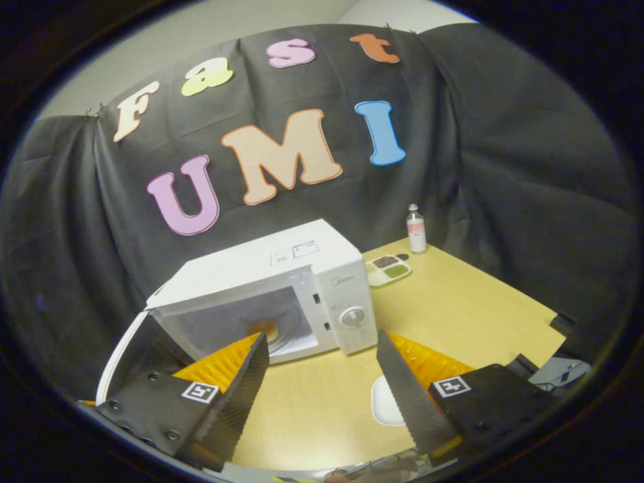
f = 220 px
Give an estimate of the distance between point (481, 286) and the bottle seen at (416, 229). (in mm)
I get 311 mm.
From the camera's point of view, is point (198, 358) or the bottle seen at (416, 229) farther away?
the bottle seen at (416, 229)
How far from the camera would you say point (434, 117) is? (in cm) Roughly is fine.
Point (434, 117) sits about 66 cm away.
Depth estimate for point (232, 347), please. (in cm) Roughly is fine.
I'd say 11 cm.
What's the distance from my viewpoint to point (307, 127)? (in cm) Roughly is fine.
Close to 64 cm.
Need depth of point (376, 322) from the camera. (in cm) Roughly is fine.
Approximately 47 cm.
